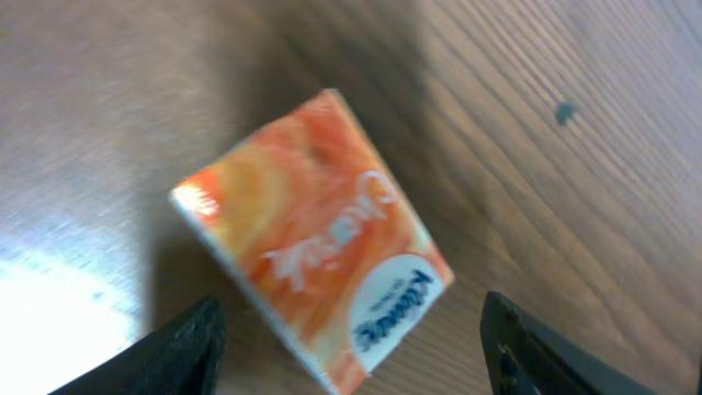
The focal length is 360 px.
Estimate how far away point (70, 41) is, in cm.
9.7
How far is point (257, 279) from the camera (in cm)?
8.6
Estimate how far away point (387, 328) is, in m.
0.10
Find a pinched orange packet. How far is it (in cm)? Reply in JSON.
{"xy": [298, 210], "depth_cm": 9.1}
